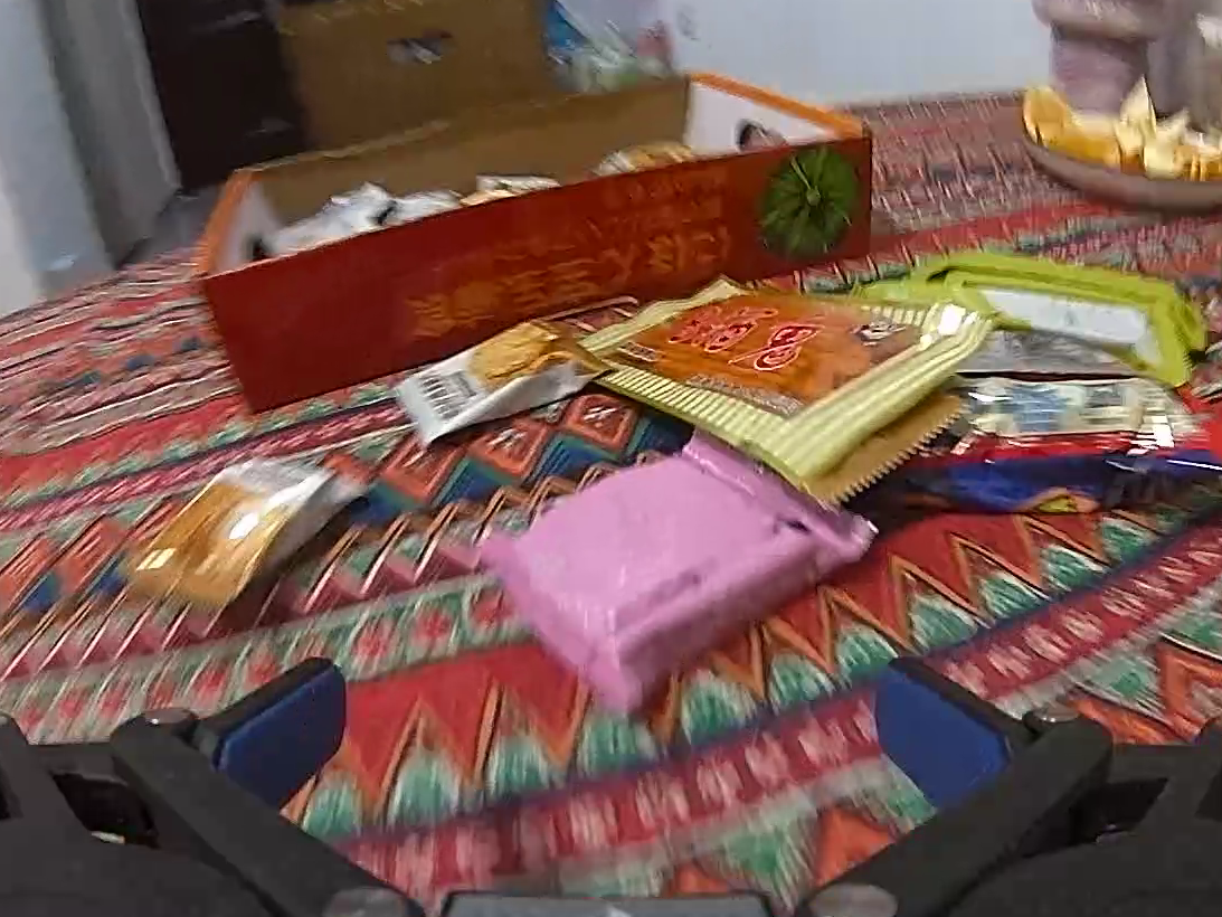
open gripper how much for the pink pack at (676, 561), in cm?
Approx. 8.2 cm.

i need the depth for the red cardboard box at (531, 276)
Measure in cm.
Approx. 37.0 cm.

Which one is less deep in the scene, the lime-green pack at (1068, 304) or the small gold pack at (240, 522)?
The small gold pack.

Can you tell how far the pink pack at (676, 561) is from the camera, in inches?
Approx. 8.6 in.

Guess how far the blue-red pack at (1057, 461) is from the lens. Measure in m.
Approx. 0.237 m.

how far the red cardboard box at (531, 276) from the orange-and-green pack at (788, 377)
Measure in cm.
Approx. 15.1 cm.

